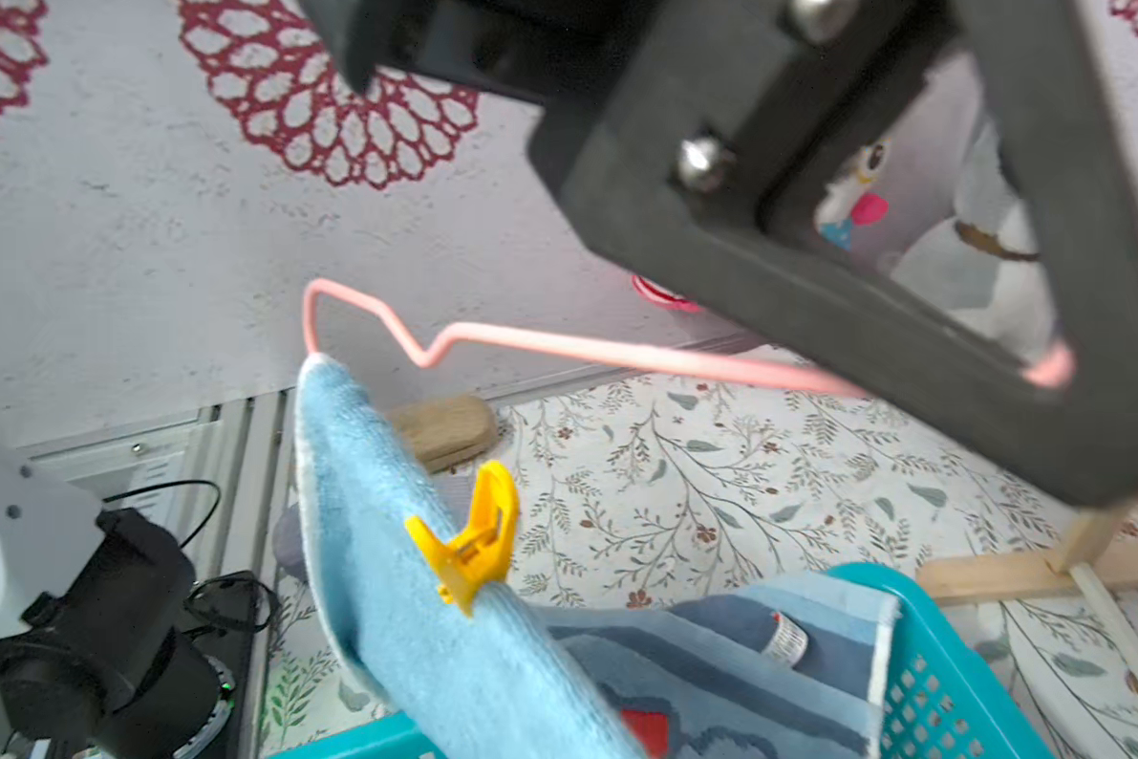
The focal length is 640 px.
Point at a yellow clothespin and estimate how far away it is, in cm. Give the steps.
Pixel: (470, 534)
Edge pixels: (434, 571), (520, 508)
Size in the image = √((520 - 434)² + (571 - 508)²) = 107 px
True size ≈ 2.6 cm
Distance = focal length × true size / size in the image = 640 × 2.6 / 107 = 15.6 cm
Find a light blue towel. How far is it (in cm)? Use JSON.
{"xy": [524, 688], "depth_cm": 16.3}
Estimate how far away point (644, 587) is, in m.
0.47
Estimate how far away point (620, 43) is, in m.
0.08
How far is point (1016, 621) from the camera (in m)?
0.44
